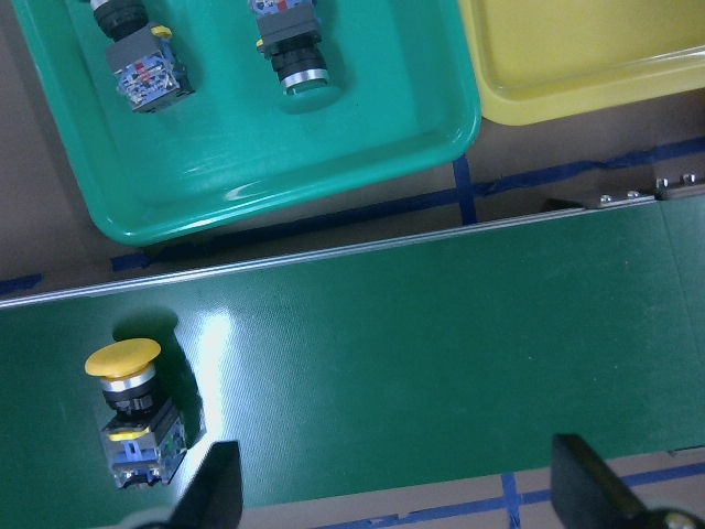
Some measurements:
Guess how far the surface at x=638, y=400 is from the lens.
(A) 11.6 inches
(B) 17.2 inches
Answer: (A)
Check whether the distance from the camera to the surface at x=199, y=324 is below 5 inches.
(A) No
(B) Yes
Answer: (A)
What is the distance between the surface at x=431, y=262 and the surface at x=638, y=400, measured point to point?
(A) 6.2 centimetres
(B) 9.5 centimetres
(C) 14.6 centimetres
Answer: (C)
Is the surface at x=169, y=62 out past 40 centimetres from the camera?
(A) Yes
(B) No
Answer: (B)
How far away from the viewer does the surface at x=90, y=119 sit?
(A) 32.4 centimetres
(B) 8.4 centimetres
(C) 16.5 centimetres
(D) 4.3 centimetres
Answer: (A)
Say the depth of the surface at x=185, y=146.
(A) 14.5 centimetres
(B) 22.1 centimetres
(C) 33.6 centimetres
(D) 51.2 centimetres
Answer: (C)
